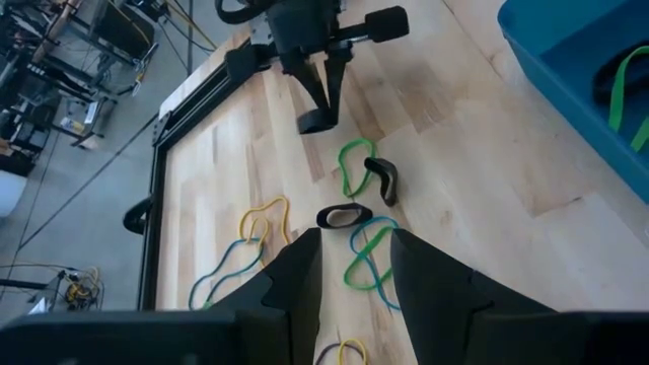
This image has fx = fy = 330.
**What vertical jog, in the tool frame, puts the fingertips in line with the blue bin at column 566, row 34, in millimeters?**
81 millimeters up

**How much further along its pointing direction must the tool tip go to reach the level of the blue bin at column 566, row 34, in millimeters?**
~201 millimeters

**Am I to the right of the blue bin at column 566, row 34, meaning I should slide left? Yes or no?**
No

